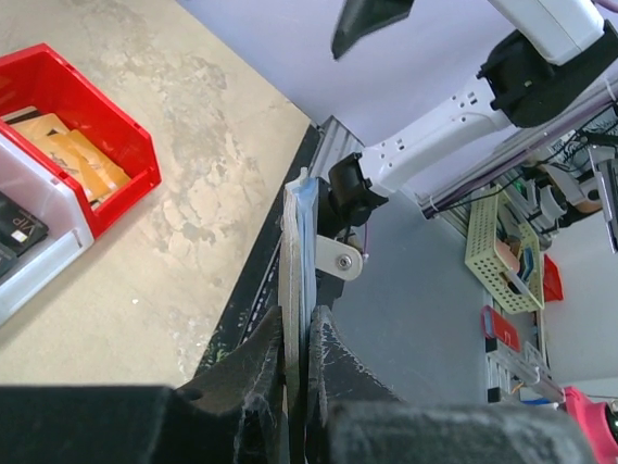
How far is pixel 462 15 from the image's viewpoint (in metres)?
0.711

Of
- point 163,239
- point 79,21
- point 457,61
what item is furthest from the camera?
point 457,61

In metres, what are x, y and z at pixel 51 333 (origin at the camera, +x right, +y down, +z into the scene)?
(-0.248, 0.097, 0.410)

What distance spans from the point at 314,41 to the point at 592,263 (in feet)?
9.801

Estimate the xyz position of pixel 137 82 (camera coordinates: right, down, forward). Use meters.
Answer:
(-0.248, -0.217, 0.624)

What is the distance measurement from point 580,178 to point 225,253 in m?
0.731

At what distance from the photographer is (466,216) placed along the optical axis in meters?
1.102

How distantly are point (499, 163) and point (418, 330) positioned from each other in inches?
15.17

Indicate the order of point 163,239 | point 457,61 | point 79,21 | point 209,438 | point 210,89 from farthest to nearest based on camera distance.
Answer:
1. point 457,61
2. point 210,89
3. point 79,21
4. point 163,239
5. point 209,438

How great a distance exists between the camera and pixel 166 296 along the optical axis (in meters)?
0.499

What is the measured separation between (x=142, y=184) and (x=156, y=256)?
88 millimetres

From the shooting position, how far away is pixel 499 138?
2.770 feet

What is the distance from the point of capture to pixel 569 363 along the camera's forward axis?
2.638 m

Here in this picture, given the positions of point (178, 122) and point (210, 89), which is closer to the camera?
point (178, 122)

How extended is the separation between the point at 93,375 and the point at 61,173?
0.647ft

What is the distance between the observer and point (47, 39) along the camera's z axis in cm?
56.3

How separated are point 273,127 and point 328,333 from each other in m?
0.699

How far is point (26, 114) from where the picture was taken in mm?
493

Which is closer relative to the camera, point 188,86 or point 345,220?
point 345,220

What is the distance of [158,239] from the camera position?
527 millimetres

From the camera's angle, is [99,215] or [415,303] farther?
[415,303]

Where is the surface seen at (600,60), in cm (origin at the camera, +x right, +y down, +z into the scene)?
(29.1, -17.2, 41.1)

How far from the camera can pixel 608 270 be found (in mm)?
2783
